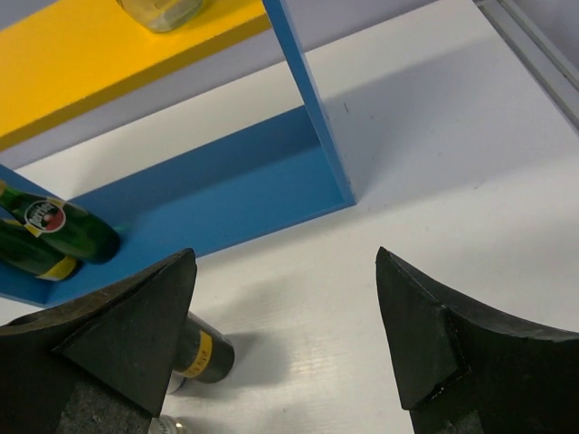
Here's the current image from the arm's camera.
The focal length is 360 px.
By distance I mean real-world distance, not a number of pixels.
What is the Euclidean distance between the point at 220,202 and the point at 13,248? ~28.2 centimetres
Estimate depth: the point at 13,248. ~47.4 centimetres
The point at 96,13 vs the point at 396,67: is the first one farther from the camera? No
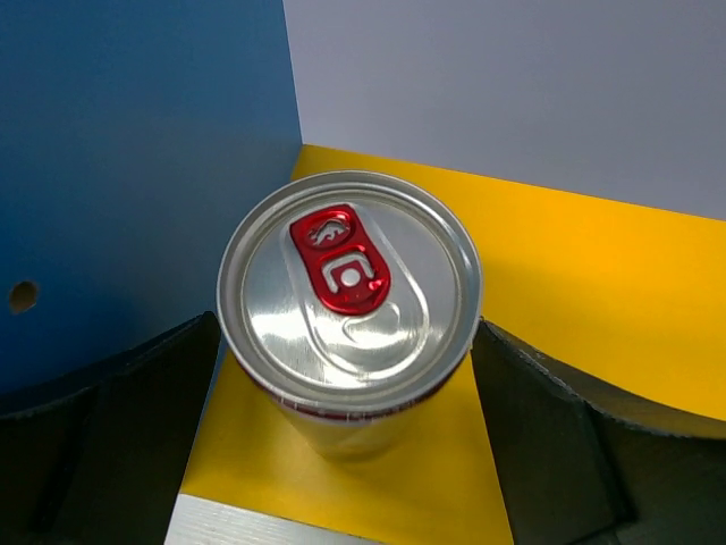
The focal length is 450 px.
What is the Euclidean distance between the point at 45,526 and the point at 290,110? ~21.2 centimetres
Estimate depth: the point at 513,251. ~23.7 centimetres
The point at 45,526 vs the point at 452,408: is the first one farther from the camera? No
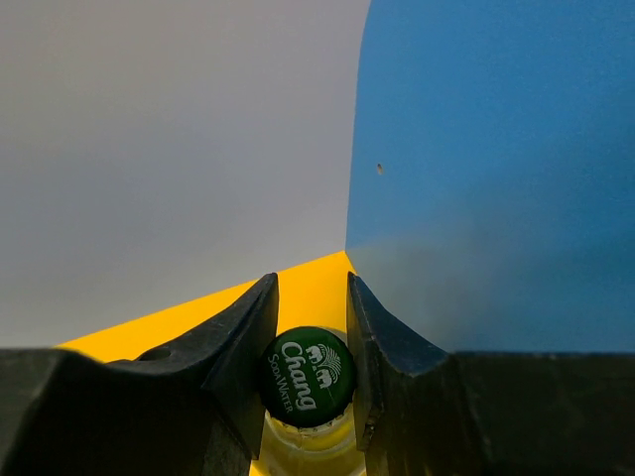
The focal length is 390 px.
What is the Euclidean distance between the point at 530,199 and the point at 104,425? ~12.2 centimetres
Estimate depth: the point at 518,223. ~12.9 centimetres
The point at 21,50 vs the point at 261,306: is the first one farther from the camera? Yes
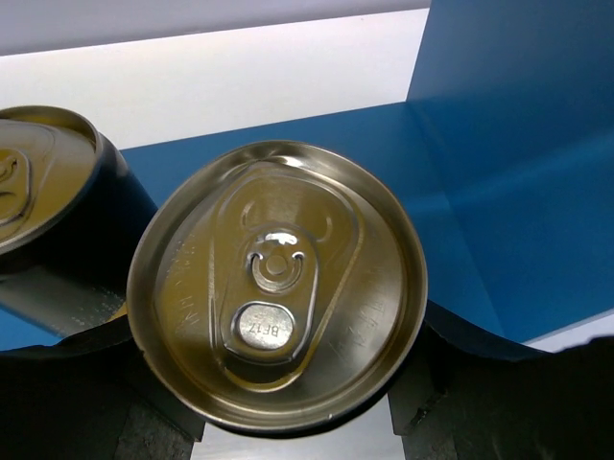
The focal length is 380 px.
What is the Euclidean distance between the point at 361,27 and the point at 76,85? ~26.3 centimetres
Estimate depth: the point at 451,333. ~8.1 centimetres
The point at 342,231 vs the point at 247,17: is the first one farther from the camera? No
